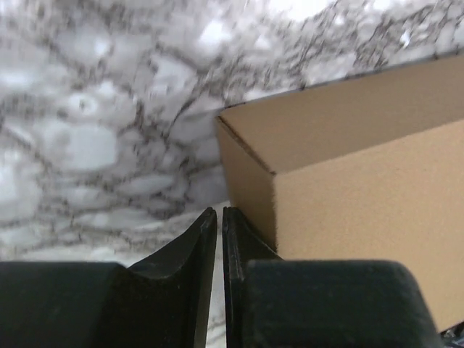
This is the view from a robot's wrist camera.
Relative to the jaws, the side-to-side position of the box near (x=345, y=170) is 0.045 m right.
